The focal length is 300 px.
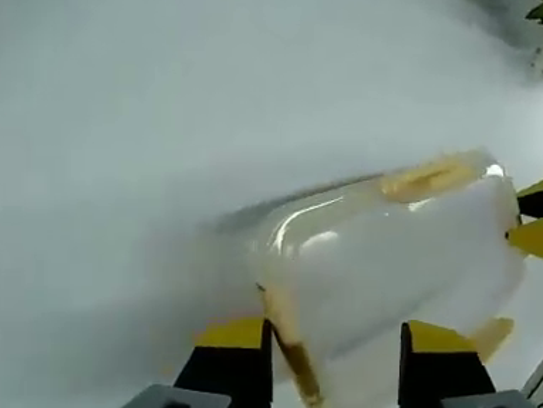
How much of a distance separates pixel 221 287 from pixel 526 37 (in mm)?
565

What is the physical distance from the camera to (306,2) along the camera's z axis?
0.210m

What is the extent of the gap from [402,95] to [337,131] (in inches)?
3.20

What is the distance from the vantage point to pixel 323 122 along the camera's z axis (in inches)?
7.95

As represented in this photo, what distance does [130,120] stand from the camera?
164 millimetres

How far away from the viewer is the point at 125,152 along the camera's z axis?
6.35 inches

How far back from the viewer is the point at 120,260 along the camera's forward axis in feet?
0.506

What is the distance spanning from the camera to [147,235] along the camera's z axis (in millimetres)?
161

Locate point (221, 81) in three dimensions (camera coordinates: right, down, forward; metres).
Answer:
(-0.035, -0.077, 0.183)

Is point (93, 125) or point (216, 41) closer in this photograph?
point (93, 125)

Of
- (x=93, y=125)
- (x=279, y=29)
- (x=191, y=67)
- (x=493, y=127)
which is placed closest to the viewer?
(x=93, y=125)

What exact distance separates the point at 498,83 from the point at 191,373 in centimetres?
44.3

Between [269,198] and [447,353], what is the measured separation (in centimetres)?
13.4

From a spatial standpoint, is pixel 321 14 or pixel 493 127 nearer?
pixel 321 14

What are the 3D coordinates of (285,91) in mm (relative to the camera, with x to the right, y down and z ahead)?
(7, -76, 196)

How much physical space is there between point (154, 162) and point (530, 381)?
2651 millimetres

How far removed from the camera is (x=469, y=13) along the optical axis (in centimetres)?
29.9

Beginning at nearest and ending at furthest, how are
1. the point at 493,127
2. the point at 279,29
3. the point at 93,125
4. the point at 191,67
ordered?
1. the point at 93,125
2. the point at 191,67
3. the point at 279,29
4. the point at 493,127

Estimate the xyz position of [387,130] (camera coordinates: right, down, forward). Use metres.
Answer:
(0.090, -0.058, 0.219)

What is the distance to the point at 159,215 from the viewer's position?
165 millimetres

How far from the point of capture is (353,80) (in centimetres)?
21.4

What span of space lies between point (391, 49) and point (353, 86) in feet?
0.229

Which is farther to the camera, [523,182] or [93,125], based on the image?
[523,182]
